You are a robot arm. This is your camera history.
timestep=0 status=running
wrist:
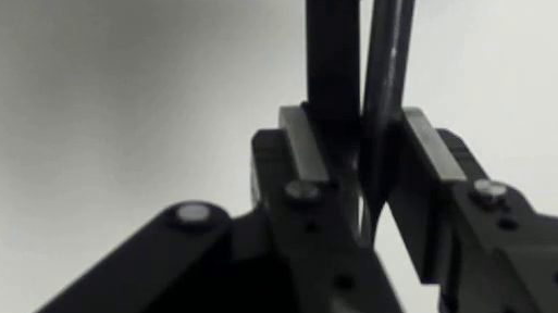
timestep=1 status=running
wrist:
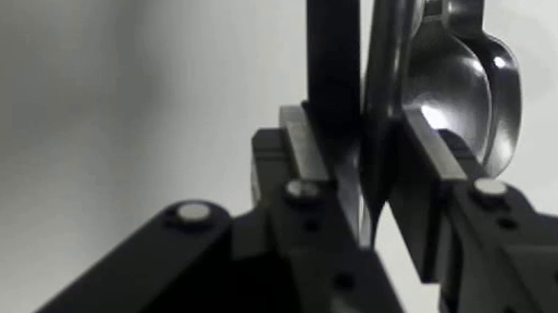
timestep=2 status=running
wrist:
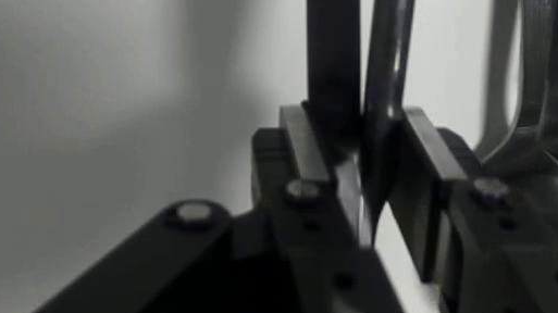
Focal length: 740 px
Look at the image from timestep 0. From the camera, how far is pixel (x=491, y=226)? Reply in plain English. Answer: Pixel (x=491, y=226) sits 12.3 centimetres from the camera.
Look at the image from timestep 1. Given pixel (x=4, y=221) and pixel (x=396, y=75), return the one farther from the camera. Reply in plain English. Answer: Seen from the camera, of pixel (x=4, y=221) and pixel (x=396, y=75) the further one is pixel (x=4, y=221).
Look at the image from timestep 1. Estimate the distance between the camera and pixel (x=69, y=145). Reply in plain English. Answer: Pixel (x=69, y=145) sits 28.5 centimetres from the camera.
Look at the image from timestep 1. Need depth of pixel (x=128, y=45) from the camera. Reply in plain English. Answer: Relative to the camera, pixel (x=128, y=45) sits at a depth of 26.5 centimetres.
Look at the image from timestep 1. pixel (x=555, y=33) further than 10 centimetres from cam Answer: yes
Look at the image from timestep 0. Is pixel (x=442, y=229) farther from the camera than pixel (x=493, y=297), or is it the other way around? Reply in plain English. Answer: Checking pixel (x=442, y=229) against pixel (x=493, y=297), the farther from the camera turns out to be pixel (x=442, y=229).
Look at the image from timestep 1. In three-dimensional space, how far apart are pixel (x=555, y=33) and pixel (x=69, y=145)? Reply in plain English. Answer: Measured in 3D, the distance from pixel (x=555, y=33) to pixel (x=69, y=145) is 18.8 centimetres.
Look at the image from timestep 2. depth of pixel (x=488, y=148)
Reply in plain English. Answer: The estimated depth of pixel (x=488, y=148) from the camera is 23.8 centimetres.
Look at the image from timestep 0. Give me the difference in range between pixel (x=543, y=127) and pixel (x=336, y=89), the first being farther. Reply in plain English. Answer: Along the optical axis, pixel (x=543, y=127) lies beyond pixel (x=336, y=89) by 22.1 centimetres.
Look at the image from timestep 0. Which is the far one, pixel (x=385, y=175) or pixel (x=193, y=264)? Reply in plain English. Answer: Checking pixel (x=385, y=175) against pixel (x=193, y=264), the farther from the camera turns out to be pixel (x=385, y=175).
